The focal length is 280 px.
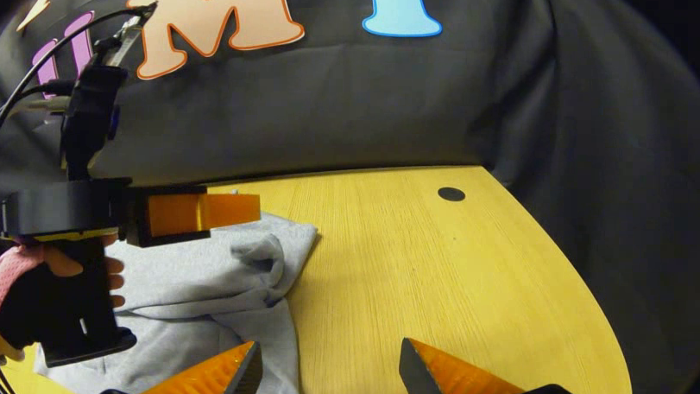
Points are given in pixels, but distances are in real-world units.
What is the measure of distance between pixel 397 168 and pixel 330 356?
47.7 centimetres

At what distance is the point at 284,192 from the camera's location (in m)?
0.541

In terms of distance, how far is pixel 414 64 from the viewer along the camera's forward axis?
1.683 ft

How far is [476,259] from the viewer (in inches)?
13.72

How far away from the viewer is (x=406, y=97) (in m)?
0.540

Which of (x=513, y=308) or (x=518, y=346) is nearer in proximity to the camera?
(x=518, y=346)

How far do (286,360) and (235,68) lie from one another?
57.2 cm

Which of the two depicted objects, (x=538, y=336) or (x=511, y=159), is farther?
(x=511, y=159)

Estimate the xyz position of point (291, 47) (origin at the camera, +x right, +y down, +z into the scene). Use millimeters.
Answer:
(-109, -349, 475)

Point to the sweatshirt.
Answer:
(191, 293)

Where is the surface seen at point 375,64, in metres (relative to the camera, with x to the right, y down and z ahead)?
(0.057, -0.311, 0.509)

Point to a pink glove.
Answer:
(9, 275)

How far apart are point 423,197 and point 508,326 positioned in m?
0.302

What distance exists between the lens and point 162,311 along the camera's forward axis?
244 millimetres

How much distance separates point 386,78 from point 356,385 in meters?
0.579

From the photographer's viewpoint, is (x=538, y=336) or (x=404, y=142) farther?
(x=404, y=142)

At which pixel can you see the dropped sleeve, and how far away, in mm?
(261, 252), 317 mm

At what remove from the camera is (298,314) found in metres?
0.282

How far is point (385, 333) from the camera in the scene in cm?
25.5

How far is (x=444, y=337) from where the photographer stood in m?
0.245
